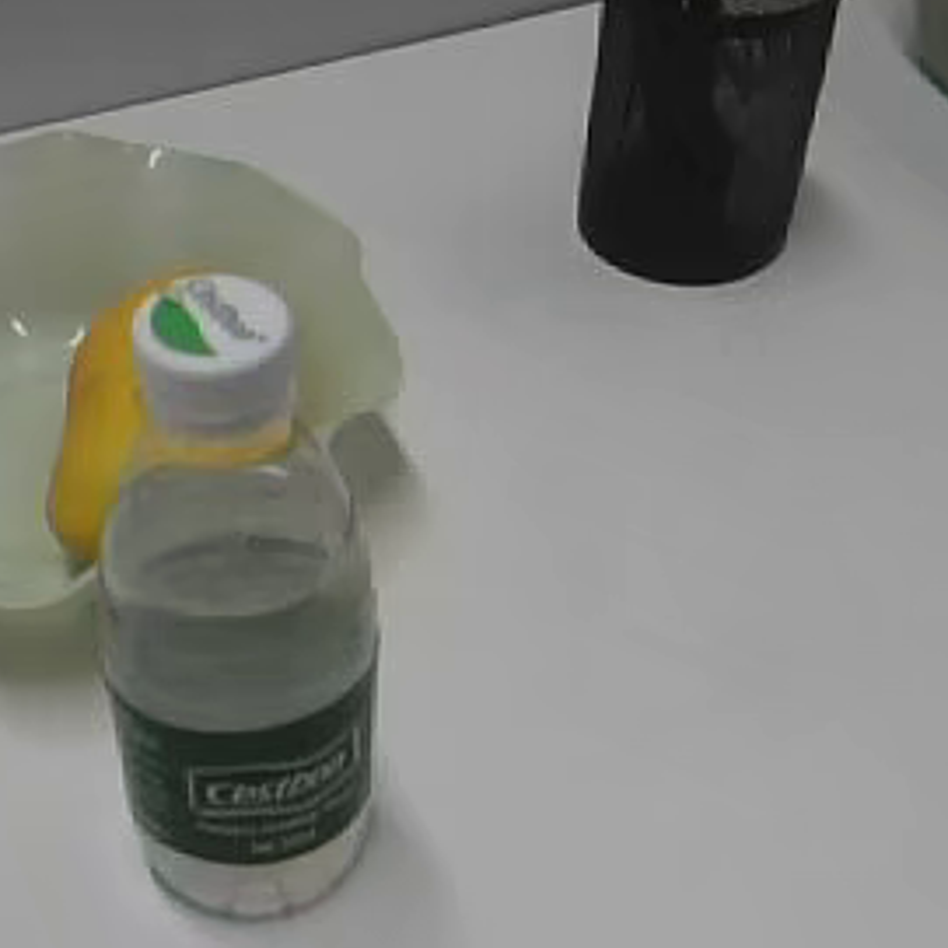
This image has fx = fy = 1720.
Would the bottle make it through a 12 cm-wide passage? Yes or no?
Yes.
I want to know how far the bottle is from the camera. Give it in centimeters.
That's 35.3 cm.
